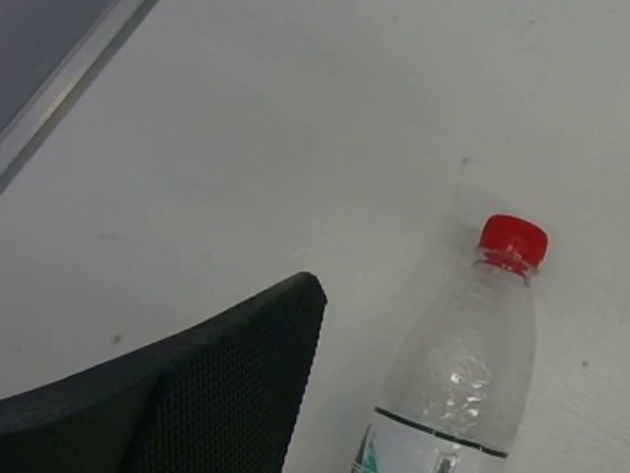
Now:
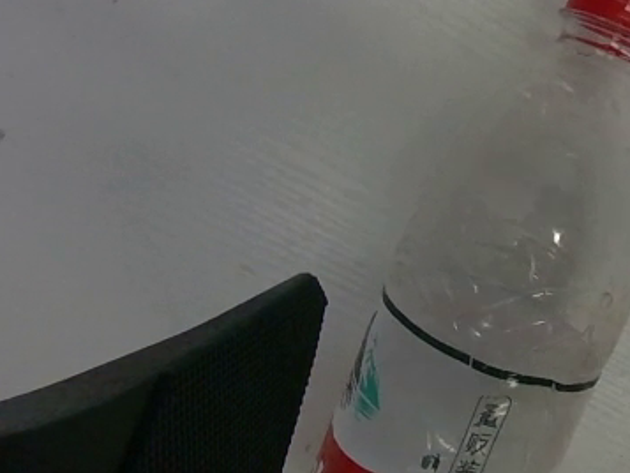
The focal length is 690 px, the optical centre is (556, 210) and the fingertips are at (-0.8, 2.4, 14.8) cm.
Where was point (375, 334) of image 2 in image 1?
[373, 432]
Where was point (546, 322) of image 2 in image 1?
[476, 408]
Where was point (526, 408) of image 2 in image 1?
[466, 462]
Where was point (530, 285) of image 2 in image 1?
[466, 388]
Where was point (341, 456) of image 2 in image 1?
out of view
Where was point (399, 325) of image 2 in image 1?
[388, 420]
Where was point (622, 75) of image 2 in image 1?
[508, 280]
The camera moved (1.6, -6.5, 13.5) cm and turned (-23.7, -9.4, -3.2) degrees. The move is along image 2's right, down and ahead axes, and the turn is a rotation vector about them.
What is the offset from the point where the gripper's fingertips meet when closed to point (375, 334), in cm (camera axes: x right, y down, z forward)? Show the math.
Same point in image 1: (373, 432)
Lens distortion: small
With the camera's turn undone = (373, 432) rotated by (23.7, 9.4, 3.2) degrees = (493, 130)
Parallax in y = 130 - 334 = -204 px
Pixels from centre = 130 - 210 = -80 px
Depth = (focal length * move down - pixels from centre * move ahead) / parallax = (690 * (-6.5) - (-80) * 13.5) / (-204) = (-4485 - (-1080)) / (-204) = -3405 / (-204) = 16.7 cm
Right of the camera = (x - centre x) * depth / focal length = (375 - 556) * 16.7 / 690 = -4.4 cm
Down from the camera = (y - centre y) * depth / focal length = (334 - 210) * 16.7 / 690 = 3.0 cm
Offset = (right, down, depth) - fingertips = (-4.4, 3.0, 16.7) - (-0.8, 2.4, 14.8) = (-3.6, 0.6, 1.9) cm
Between the fingers? no
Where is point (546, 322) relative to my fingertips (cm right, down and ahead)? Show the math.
Same point in image 1: (476, 408)
Lens distortion: small
With the camera's turn undone = (476, 408) rotated by (23.7, 9.4, 3.2) degrees = (589, 115)
Parallax in y = 115 - 322 = -207 px
Pixels from centre = 115 - 210 = -95 px
Depth = (focal length * move down - pixels from centre * move ahead) / parallax = (690 * (-6.5) - (-95) * 13.5) / (-207) = (-4485 - (-1282.5)) / (-207) = -3202.5 / (-207) = 15.5 cm
Right of the camera = (x - centre x) * depth / focal length = (546 - 556) * 15.5 / 690 = -0.2 cm
Down from the camera = (y - centre y) * depth / focal length = (322 - 210) * 15.5 / 690 = 2.5 cm
Offset = (right, down, depth) - fingertips = (-0.2, 2.5, 15.5) - (-0.8, 2.4, 14.8) = (0.6, 0.1, 0.7) cm
Between the fingers? yes
